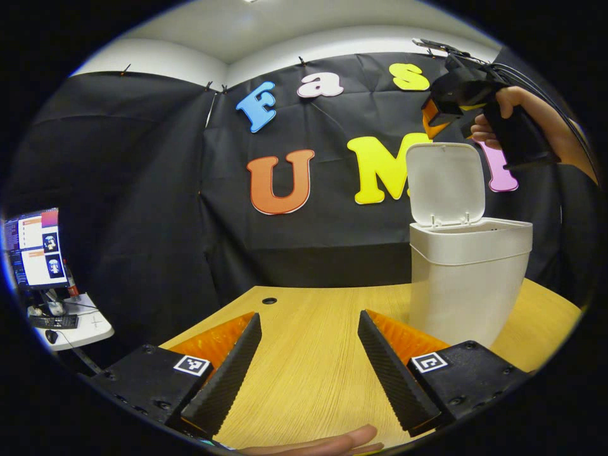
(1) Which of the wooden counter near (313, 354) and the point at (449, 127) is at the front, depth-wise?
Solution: the wooden counter near (313, 354)
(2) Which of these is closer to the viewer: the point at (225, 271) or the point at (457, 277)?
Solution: the point at (457, 277)
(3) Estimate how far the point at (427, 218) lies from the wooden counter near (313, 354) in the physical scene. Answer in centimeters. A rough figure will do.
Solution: approx. 38 cm
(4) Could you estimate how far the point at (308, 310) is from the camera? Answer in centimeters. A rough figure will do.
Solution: approx. 53 cm
